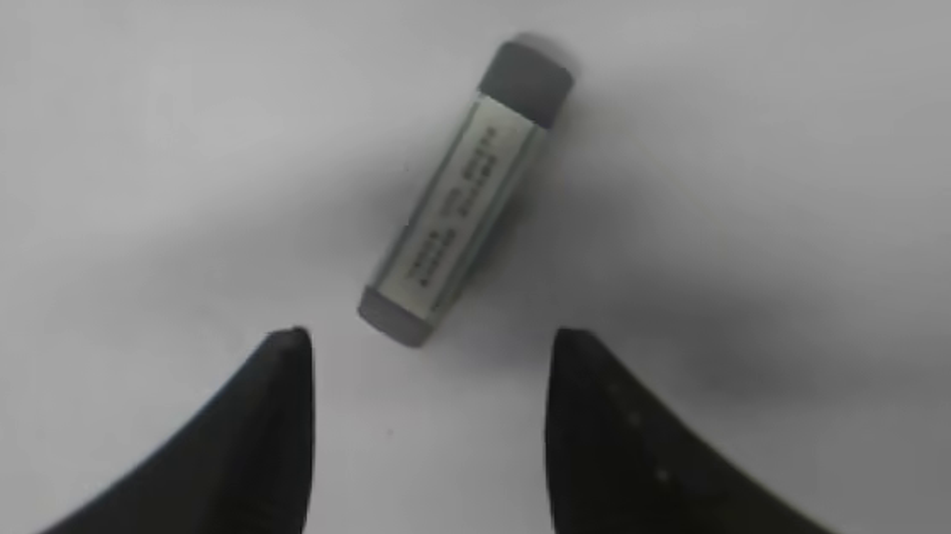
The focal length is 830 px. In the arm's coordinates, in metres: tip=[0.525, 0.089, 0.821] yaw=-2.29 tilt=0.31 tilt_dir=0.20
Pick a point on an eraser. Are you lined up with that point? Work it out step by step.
Eraser: at (467, 190)
Where the gripper would land: (483, 302)
Error right in the picture ~ -0.002 m
Error up in the picture ~ 0.025 m
Picture right, in the arm's axes = (cos(yaw), sin(yaw)) = (cos(-2.29), sin(-2.29)) = (-0.659, -0.752)
Picture up, in the arm's axes = (-sin(yaw), cos(yaw)) = (0.752, -0.659)
Move = error right * picture right + error up * picture up = -0.002 * (-0.659, -0.752) + 0.025 * (0.752, -0.659) = (0.020, -0.015) m
Goal = tip + move = (0.525, 0.089) + (0.020, -0.015) = (0.545, 0.074) m
Distance to move = sqrt(0.020**2 + (-0.015)**2) = 0.025 m
Lined up (within 0.02 m)? 0.025 >= 0.02, so no
